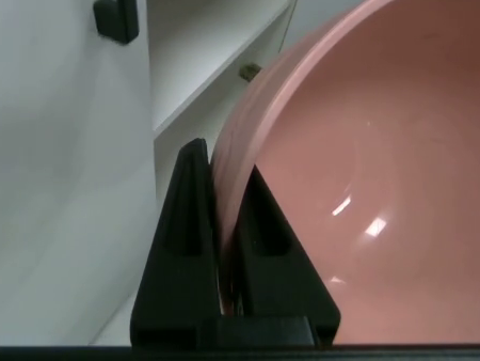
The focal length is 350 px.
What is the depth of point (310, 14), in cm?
52.5
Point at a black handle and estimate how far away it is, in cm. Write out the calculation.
Position in the image: (115, 12)
Edge pixels: (94, 12), (137, 9)
Apparent size = sqrt((137 - 94)**2 + (12 - 9)**2) = 43 px
Real size ~ 2.1 cm
Depth = focal length * real size / apparent size = 350 * 2.1 / 43 = 17.1 cm
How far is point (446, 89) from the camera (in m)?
0.132
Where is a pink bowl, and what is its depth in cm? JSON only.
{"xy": [378, 125], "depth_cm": 14.5}
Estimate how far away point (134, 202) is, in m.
0.339
